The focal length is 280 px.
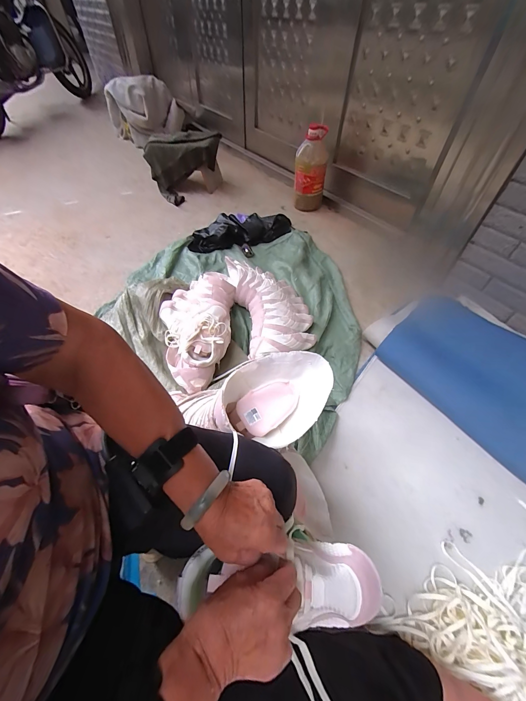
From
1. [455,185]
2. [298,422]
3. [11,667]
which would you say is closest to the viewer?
[11,667]

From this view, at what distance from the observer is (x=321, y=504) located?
0.61 meters

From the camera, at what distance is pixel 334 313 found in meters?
1.00

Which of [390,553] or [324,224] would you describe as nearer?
[390,553]

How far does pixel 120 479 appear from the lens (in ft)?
0.95

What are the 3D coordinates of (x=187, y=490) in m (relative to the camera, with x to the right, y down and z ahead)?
(-0.075, 0.139, 0.276)

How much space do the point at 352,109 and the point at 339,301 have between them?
38.23 inches

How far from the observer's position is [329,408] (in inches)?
31.35

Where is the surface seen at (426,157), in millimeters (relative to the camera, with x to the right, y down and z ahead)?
(708, -833, 1202)

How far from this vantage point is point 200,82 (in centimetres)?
210.2

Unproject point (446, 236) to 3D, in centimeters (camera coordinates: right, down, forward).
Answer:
(84.1, -52.4, 127.7)

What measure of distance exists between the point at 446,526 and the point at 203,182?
1.88 meters

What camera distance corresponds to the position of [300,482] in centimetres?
61.8

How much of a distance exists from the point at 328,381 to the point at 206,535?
304 millimetres

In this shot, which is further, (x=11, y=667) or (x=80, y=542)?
(x=80, y=542)

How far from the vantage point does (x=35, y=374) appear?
10.21 inches

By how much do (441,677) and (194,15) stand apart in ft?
10.51

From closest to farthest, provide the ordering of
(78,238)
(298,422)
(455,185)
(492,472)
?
(298,422) → (492,472) → (455,185) → (78,238)

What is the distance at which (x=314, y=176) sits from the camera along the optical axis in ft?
4.28

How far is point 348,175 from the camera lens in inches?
55.26

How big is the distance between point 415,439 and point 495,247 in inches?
26.93

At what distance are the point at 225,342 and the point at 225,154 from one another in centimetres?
179.1

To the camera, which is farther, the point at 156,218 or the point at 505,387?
the point at 156,218
